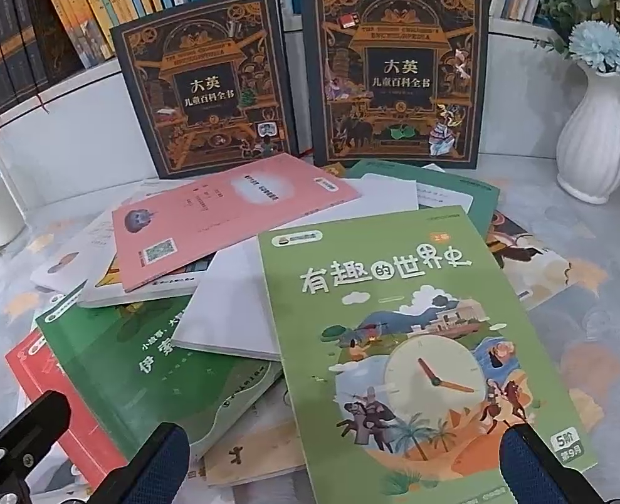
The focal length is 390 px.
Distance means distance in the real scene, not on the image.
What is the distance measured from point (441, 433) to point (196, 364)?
6.26 inches

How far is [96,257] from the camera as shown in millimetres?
377

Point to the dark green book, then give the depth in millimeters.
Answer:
(149, 368), 240 millimeters

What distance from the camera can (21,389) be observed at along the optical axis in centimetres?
25.5

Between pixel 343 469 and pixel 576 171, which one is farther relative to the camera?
pixel 576 171

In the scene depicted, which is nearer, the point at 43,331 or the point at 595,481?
the point at 595,481

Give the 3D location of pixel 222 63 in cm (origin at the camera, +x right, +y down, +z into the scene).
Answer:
(-10.4, -22.3, 40.4)

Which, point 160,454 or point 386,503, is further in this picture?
point 386,503

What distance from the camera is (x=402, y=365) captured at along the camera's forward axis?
0.213 metres

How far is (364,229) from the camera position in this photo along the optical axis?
28.5 centimetres

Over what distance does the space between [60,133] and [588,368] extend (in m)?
0.689

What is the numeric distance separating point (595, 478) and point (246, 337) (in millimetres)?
240

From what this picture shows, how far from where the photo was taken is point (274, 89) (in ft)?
1.400

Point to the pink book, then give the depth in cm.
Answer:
(231,212), 35.6 cm

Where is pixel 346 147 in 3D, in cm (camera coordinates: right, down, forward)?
(4.2, -12.7, 45.1)

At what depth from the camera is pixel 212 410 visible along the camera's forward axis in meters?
0.211

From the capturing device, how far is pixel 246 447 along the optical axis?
0.199 metres

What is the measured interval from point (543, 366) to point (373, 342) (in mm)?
113

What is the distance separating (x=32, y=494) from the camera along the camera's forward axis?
0.588 feet
